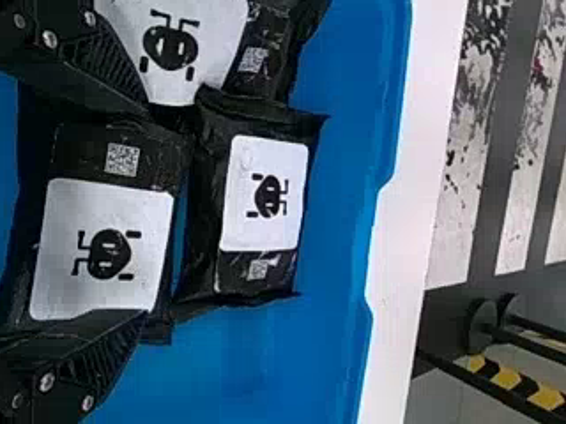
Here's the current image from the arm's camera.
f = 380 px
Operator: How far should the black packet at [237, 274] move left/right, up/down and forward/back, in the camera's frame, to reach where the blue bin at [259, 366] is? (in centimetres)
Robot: 0.9 cm to the right, 7.9 cm down and 5.7 cm forward.
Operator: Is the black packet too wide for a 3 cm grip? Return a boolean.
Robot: True
